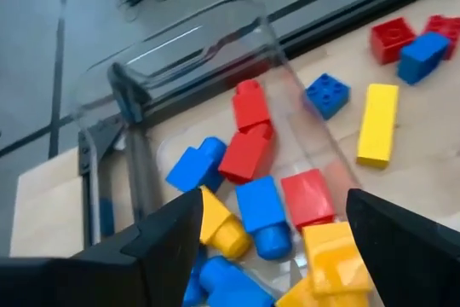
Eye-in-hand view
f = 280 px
### If the wrist camera were aimed at the blue brick seen at 422,55, which way should it pan to aim at the small cube-shaped brick seen at 259,200, left or right?
left

### Someone told to hand over the right one of the small cube-shaped brick seen at 259,200 and the yellow brick seen at 375,146, as seen in this photo, gives the small cube-shaped brick seen at 259,200. Was that wrong?
yes

### Would the blue brick seen at 422,55 survive a crop that discards the right half of the image?
no

### With y measured upward from the image's bottom edge, which of the small cube-shaped brick seen at 259,200 or the yellow brick seen at 375,146 comes first when sorting by y descending?
the yellow brick

### If a grasp were aimed at the exact centre of this view, on which side of the gripper would the yellow brick seen at 375,146 be, right or left?
right

